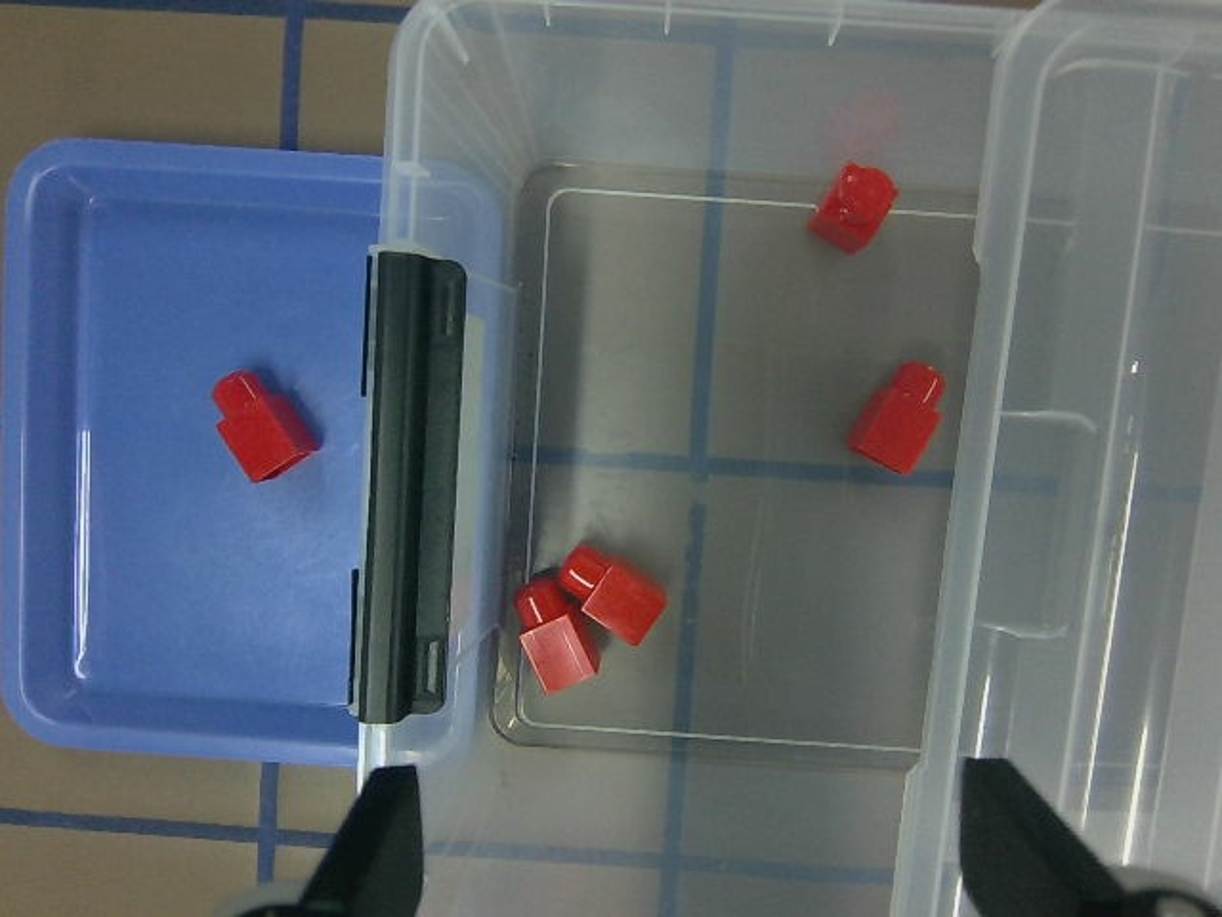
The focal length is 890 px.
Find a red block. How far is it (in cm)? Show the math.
Location: (892, 430)
Endpoints: (876, 460), (928, 366)
Size in the image = sqrt((928 - 876)**2 + (460 - 366)**2) = 107 px
True size ~ 5.7 cm
Distance = focal length * true size / size in the image = 890 * 5.7 / 107 = 47.4 cm
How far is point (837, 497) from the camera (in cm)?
48.8
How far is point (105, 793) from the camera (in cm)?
51.0
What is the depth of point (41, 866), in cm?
51.5
